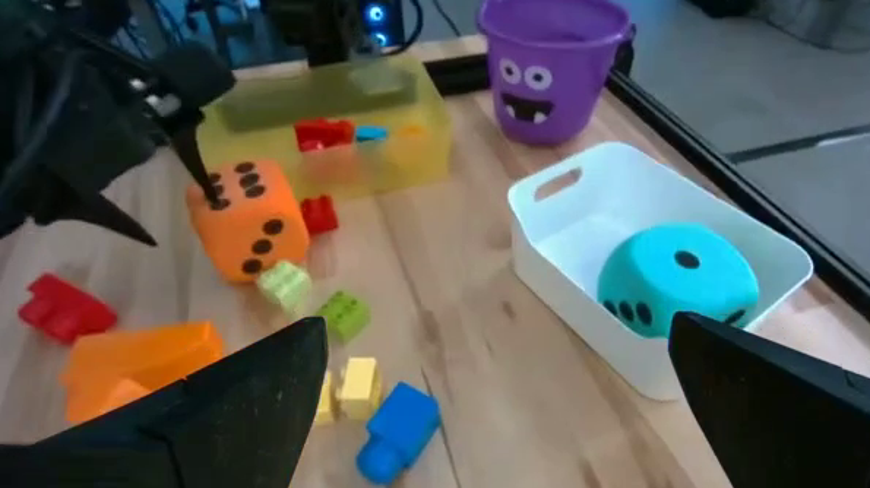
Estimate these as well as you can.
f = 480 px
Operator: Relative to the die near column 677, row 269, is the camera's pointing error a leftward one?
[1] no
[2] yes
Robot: 2
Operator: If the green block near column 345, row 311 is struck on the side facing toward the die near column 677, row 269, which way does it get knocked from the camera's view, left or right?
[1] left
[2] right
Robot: 1
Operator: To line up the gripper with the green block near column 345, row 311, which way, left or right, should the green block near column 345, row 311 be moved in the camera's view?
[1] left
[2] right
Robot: 2
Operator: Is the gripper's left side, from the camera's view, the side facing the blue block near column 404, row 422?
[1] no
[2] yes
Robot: 2
